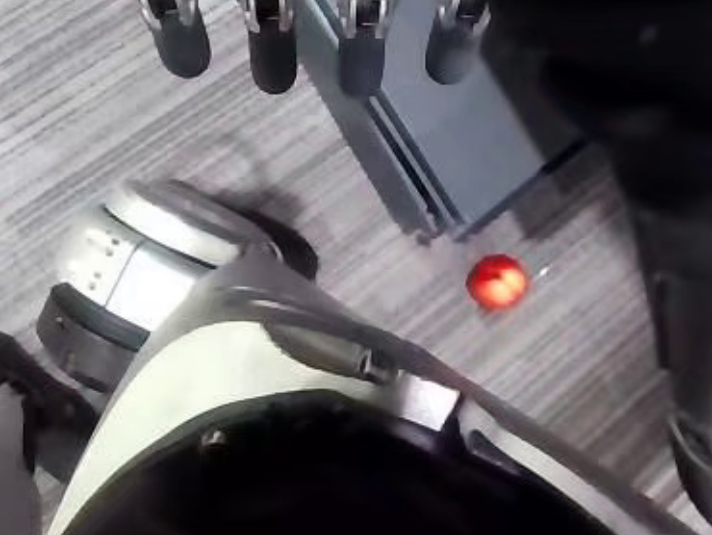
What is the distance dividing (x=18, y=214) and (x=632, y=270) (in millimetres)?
695

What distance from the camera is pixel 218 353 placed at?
0.476 feet

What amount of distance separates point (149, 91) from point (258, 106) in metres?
0.11

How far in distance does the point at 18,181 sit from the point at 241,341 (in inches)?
20.83

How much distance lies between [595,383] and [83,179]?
24.82 inches

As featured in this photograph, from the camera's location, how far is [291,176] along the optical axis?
0.63 metres

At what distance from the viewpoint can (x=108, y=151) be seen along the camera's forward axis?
0.58 m

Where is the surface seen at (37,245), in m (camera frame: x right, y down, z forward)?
(-0.317, -0.023, 0.572)

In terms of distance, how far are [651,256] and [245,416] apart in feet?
0.28

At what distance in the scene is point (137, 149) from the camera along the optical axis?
1.929ft

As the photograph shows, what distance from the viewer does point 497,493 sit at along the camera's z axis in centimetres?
10.8

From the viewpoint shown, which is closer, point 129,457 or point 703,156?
point 703,156

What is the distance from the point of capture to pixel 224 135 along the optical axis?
608mm

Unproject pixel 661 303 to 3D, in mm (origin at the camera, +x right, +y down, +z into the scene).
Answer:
(50, 6, 98)

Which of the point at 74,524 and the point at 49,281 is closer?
the point at 74,524

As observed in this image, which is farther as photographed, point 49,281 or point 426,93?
point 49,281

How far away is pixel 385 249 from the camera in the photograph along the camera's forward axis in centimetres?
66.1

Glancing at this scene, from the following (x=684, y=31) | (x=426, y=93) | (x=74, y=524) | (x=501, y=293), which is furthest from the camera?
(x=501, y=293)

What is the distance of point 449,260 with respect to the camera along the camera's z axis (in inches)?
26.74

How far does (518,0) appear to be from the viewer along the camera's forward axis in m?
0.07

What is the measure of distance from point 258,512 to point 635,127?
0.09 metres

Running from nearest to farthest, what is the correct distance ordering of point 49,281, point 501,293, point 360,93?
point 360,93, point 49,281, point 501,293

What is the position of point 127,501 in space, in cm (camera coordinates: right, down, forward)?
(-4.6, 4.7, 12.1)
